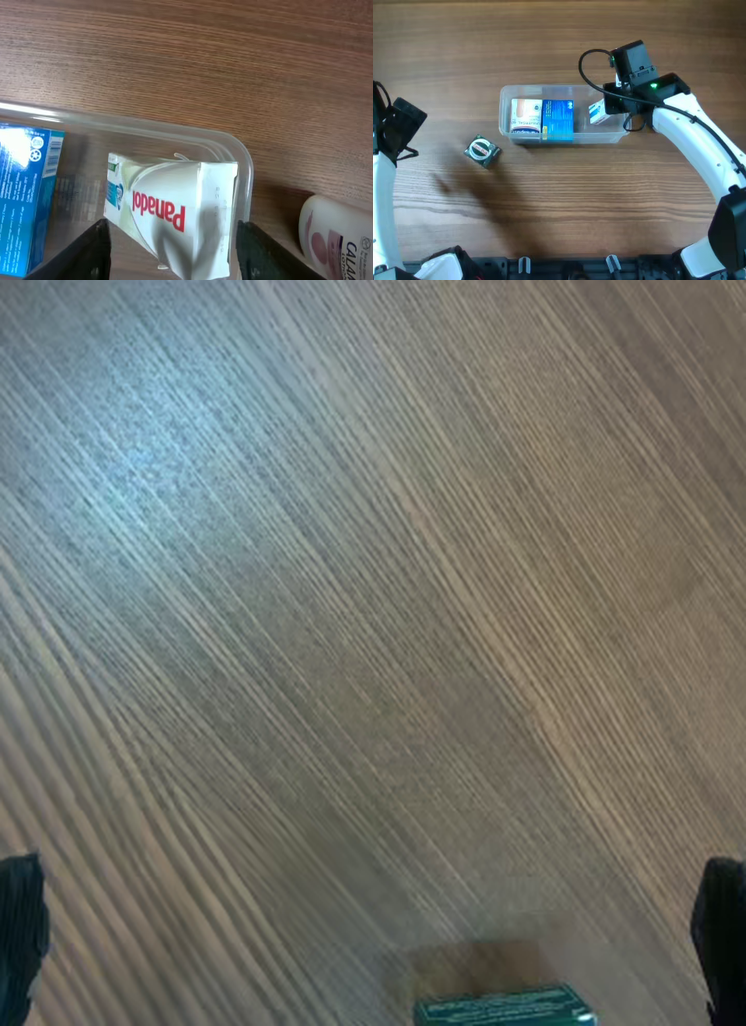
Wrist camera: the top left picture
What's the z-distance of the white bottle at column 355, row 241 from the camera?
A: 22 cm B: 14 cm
B
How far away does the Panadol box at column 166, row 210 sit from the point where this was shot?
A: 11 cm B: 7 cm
A
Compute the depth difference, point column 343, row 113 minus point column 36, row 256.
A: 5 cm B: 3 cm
B
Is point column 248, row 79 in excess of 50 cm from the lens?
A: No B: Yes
A
